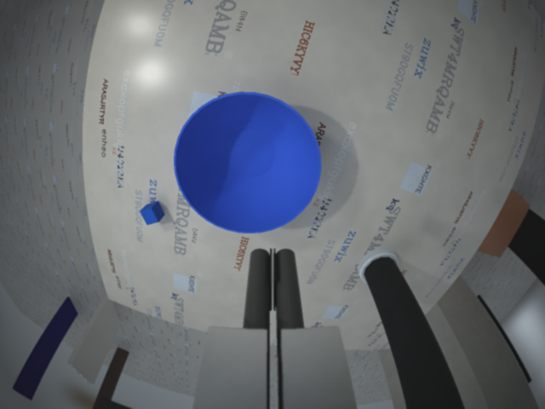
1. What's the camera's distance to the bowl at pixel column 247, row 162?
35 centimeters
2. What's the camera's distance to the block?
37 centimeters
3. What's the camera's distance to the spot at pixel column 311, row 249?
43 centimeters
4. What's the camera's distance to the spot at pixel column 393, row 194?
38 centimeters
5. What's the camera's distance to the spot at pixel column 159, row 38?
26 centimeters
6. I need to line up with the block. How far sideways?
21 centimeters left
